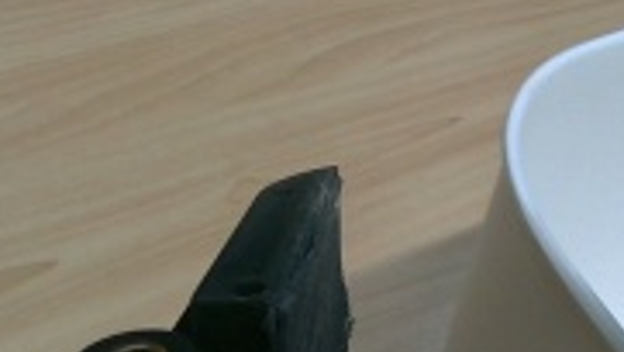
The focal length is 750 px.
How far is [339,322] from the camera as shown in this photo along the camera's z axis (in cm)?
10.3

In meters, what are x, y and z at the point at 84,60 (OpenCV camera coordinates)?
(-0.096, -0.050, 0.344)

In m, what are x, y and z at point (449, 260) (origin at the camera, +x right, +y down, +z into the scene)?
(0.052, 0.032, 0.278)

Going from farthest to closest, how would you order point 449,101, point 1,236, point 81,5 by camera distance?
point 81,5 → point 449,101 → point 1,236

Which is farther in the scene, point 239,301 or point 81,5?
point 81,5

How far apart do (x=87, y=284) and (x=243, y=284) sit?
19.8 cm

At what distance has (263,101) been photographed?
1.093 feet

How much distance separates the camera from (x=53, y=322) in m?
0.252

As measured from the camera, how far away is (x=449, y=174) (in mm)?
310

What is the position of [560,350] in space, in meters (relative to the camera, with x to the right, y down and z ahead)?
(0.033, 0.023, 0.095)

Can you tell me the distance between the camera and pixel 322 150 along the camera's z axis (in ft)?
1.034

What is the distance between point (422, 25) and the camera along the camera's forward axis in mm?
383

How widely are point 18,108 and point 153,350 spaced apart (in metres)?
0.270

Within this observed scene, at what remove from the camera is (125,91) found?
1.089ft

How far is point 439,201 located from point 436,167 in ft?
0.064

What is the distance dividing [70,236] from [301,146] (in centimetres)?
9.5

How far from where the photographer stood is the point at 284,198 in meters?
0.100

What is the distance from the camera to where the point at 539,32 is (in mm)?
387

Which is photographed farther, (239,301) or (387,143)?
(387,143)

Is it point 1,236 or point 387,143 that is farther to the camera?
point 387,143

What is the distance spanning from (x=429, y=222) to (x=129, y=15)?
17.8 centimetres

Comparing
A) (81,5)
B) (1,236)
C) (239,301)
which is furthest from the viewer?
(81,5)

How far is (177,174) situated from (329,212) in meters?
0.209
